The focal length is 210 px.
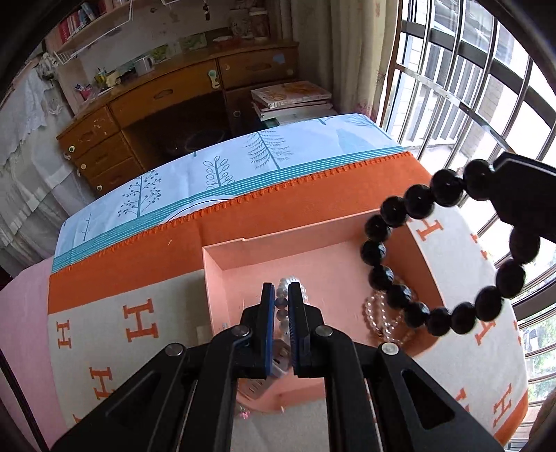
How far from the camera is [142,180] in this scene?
0.971ft

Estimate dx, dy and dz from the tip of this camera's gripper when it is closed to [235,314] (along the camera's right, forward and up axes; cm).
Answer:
(-3.7, 4.8, -3.5)

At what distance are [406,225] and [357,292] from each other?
0.250 feet

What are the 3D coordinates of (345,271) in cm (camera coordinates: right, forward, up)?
(6.6, 19.4, -3.4)

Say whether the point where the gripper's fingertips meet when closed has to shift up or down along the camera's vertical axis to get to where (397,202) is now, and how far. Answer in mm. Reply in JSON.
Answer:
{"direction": "up", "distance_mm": 50}

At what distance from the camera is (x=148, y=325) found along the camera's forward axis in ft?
0.586

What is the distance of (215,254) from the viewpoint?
0.570 ft

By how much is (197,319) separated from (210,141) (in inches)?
42.79

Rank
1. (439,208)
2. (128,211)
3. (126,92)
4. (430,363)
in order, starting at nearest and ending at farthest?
1. (430,363)
2. (439,208)
3. (128,211)
4. (126,92)

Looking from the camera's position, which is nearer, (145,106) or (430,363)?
(430,363)

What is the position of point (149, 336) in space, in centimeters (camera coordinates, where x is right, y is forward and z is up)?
(-13.0, 17.3, -10.3)

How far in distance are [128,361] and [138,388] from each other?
0.185 m

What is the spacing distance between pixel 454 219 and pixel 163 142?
4.213 feet

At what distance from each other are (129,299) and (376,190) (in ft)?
1.062

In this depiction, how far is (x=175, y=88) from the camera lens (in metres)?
0.639

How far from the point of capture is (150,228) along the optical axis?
0.242 meters

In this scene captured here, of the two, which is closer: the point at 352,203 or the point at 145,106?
the point at 352,203

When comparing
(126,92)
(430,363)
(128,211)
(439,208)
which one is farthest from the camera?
(126,92)

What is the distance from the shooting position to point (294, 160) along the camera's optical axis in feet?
0.923

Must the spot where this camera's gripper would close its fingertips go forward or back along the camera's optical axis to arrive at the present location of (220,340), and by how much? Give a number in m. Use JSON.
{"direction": "back", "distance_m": 0.061}

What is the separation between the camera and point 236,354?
6.7 cm

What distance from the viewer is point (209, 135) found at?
1.081 metres

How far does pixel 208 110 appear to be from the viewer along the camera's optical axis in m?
0.910

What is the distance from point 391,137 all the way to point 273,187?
239 millimetres

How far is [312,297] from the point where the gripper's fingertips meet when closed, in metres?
0.065

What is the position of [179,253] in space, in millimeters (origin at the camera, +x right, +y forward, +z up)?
(-108, 219, -20)

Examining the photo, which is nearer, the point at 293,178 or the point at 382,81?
the point at 293,178
